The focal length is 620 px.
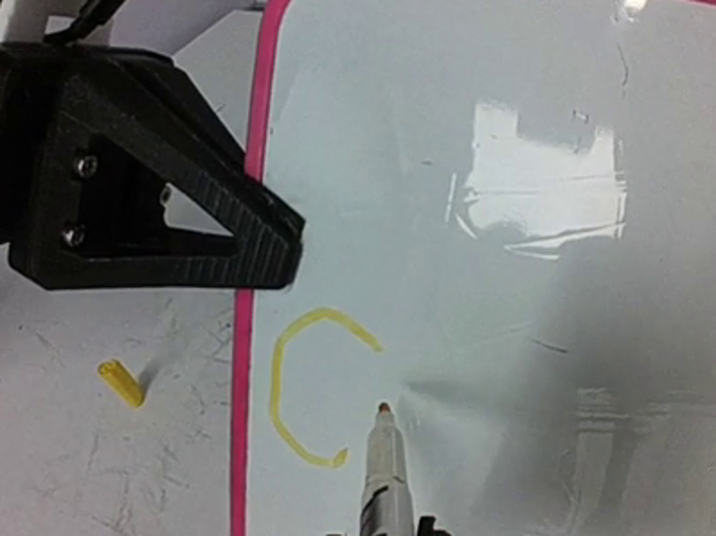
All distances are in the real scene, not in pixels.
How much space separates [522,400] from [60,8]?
17.0cm

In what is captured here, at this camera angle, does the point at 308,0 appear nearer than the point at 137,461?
Yes

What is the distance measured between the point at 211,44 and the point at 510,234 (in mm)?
661

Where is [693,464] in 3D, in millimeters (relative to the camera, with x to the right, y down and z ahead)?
(79, 48, 128)

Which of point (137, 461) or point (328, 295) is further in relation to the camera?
point (137, 461)

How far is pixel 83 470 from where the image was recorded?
0.353 metres

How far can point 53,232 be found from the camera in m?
0.160

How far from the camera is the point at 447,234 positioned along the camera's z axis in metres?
0.140

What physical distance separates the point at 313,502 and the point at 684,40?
160 mm

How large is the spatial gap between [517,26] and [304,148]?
0.194 ft

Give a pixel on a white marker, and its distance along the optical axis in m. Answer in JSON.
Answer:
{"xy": [380, 488], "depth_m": 0.113}

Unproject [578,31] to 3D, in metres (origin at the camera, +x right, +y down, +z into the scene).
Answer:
(0.045, -0.048, 0.114)

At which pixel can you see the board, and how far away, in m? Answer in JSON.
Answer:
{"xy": [630, 267], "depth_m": 0.123}

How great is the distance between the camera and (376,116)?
13.9 cm

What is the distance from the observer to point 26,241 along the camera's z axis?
0.531 ft

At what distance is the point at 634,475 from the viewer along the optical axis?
0.443 ft

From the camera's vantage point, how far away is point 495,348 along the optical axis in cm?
14.2

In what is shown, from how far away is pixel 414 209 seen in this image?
142 millimetres

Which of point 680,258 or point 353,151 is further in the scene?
point 353,151
